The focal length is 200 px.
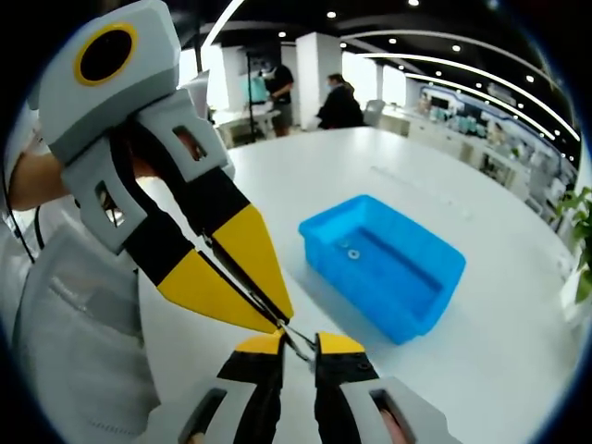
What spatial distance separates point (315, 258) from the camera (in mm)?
224

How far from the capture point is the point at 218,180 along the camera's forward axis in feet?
0.235

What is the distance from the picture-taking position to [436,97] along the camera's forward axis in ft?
9.060

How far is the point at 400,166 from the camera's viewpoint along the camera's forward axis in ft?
1.667

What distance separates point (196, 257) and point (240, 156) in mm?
621

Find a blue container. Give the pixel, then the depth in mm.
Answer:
[388, 264], 234 mm

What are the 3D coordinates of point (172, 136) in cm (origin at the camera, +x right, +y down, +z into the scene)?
(-5.6, -4.4, 6.6)

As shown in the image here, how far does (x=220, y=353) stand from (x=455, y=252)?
0.274 metres

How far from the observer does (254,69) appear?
1.321m

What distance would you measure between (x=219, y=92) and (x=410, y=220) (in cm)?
413.6

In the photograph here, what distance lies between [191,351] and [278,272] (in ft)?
0.550

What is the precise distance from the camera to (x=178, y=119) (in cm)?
6.9

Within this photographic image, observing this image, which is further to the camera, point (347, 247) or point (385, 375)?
point (347, 247)

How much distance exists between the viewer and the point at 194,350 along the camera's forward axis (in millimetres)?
157

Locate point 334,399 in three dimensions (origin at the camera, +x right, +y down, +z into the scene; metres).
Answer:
(0.012, 0.055, 0.048)

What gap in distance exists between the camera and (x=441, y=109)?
2.839m

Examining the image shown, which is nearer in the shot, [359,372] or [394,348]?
[359,372]

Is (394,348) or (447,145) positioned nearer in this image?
(394,348)
